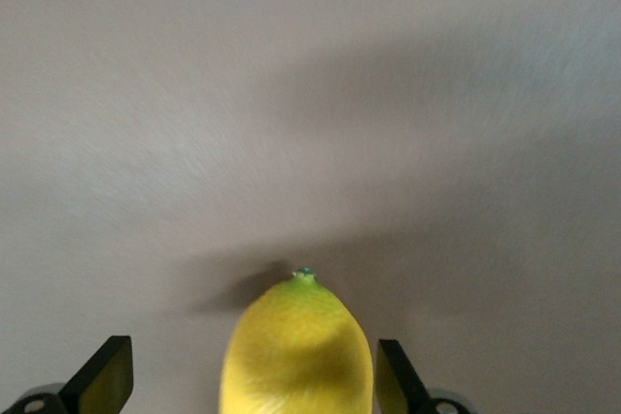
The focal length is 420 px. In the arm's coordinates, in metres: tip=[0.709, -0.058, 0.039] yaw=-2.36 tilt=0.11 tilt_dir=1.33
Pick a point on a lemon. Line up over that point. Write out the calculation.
Lemon: at (297, 371)
Going straight down, the gripper lands at: (255, 360)
Offset right in the picture ≈ 0.018 m
Offset up in the picture ≈ 0.005 m, ignoring height (the point only appears below the landing spot because of the viewpoint)
Picture right, in the arm's axes = (cos(yaw), sin(yaw)) = (cos(-2.36), sin(-2.36)) = (-0.710, -0.704)
Picture up, in the arm's axes = (-sin(yaw), cos(yaw)) = (0.704, -0.710)
Move = offset right × picture right + offset up × picture up = 0.018 × (-0.710, -0.704) + 0.005 × (0.704, -0.710) = (-0.009, -0.016) m
Target = tip + move = (0.709, -0.058) + (-0.009, -0.016) = (0.700, -0.074) m
Distance to move = √((-0.009)² + (-0.016)²) = 0.018 m
Lined up to begin with (within 0.02 m)? 0.018 < 0.02, so yes
